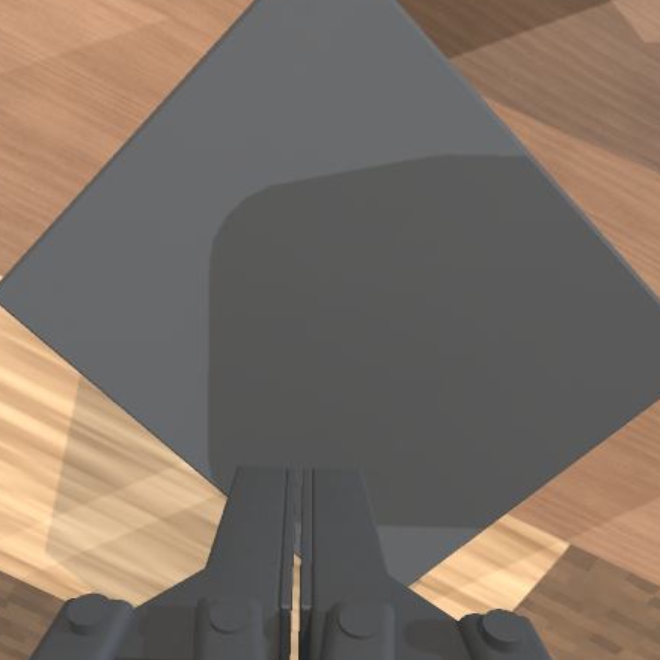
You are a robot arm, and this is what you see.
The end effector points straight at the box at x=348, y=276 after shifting 0.8 centimeters to the right and 2.6 centimeters up.
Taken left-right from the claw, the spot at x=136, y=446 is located 5.6 centimeters to the left.
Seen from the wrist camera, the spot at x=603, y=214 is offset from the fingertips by 8.7 centimeters to the right.
